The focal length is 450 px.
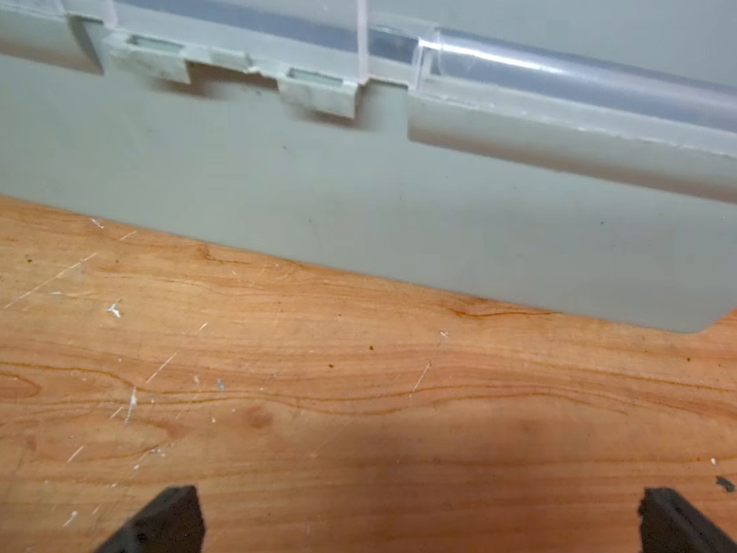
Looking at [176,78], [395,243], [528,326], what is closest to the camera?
[176,78]

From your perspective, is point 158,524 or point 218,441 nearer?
point 158,524

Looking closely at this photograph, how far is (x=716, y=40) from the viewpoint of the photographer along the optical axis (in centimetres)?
11.7

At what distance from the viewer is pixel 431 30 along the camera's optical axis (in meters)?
0.111

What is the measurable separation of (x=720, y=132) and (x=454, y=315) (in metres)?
0.126

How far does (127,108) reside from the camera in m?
0.156

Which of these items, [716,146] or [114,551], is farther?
[716,146]

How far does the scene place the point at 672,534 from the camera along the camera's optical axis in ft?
0.274

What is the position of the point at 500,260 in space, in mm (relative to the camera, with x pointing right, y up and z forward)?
(55, 6, 179)

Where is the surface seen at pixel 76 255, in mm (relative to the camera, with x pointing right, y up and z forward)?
(-130, 9, 223)

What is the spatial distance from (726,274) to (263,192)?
18.0 centimetres

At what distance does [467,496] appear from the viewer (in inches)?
6.49

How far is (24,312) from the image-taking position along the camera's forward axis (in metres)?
0.205

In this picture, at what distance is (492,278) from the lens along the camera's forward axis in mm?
190

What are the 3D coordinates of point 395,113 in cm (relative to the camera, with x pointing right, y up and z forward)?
(0.9, 4.5, 12.9)

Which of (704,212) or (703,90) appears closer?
(703,90)

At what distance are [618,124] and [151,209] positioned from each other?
0.186 metres

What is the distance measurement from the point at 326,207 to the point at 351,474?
0.093 m

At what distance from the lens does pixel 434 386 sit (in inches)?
7.44

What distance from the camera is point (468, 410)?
0.183 metres

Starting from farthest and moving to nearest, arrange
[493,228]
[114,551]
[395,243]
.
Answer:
[395,243], [493,228], [114,551]

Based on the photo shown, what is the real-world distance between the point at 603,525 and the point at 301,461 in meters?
0.114

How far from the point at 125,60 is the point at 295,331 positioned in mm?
111
